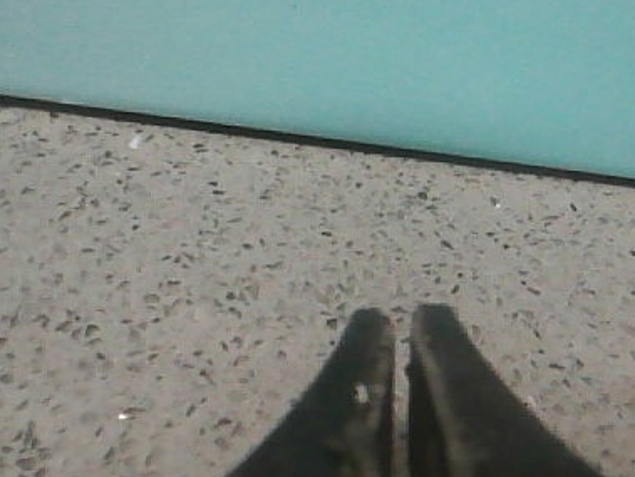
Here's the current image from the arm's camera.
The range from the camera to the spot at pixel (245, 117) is 19.7cm.
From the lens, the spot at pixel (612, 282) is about 18.2cm away.
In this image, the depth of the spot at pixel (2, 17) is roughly 18.2cm.
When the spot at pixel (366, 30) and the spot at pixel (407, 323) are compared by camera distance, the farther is the spot at pixel (366, 30).
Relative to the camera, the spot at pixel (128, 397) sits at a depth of 15.0cm.
